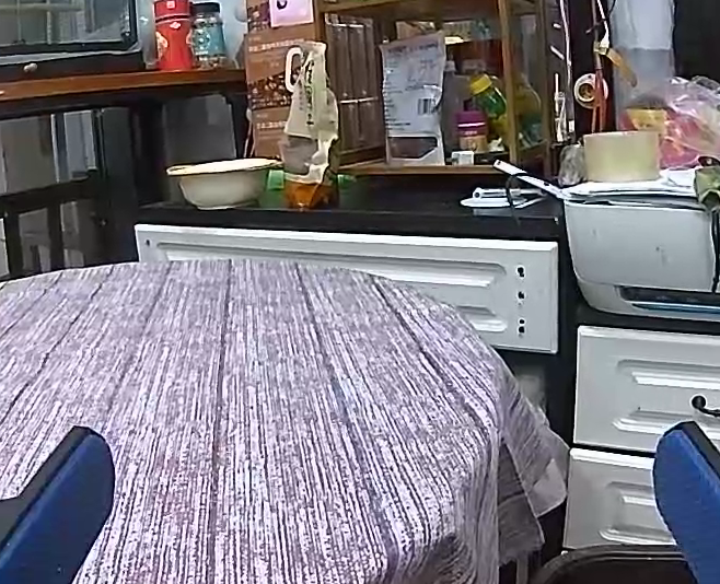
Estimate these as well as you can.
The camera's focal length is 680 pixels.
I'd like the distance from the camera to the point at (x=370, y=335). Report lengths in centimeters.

57.6 cm

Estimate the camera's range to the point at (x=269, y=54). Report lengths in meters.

1.277 m

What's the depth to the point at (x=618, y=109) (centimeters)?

105.6 cm

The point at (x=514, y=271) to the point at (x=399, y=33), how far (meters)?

0.541 m

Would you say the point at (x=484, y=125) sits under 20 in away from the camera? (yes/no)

No

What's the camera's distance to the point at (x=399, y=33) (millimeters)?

1140 mm

